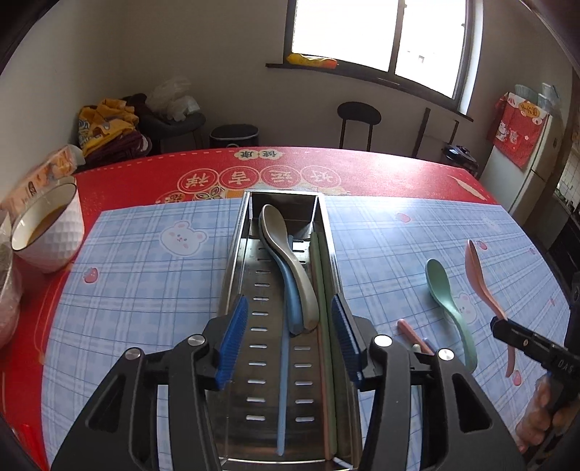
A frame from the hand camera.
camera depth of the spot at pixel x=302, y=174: 38.7 cm.
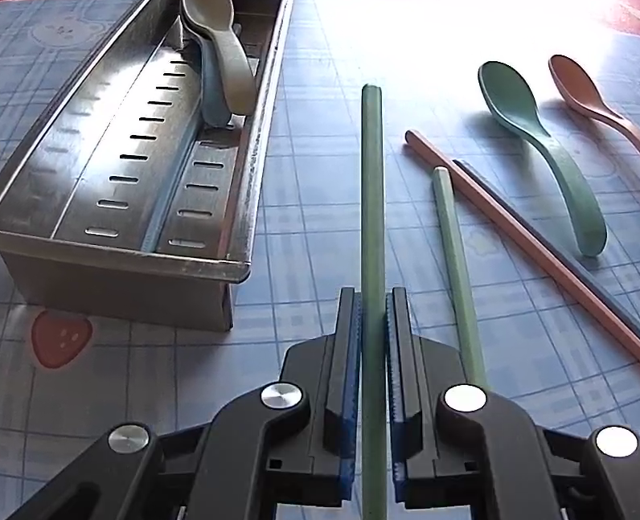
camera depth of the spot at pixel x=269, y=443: 7.8 cm.
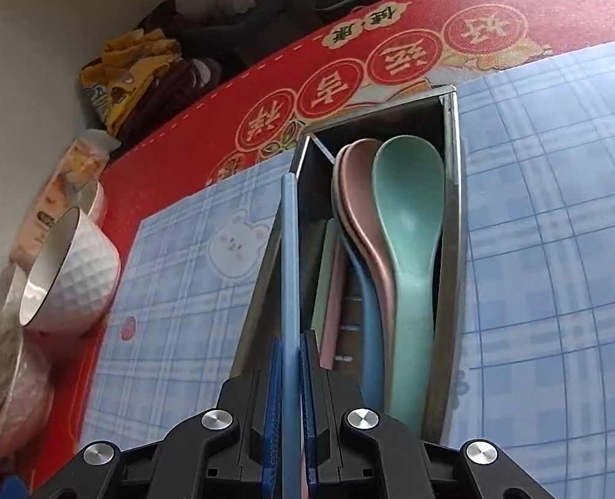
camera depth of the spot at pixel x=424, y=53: 25.9 cm.
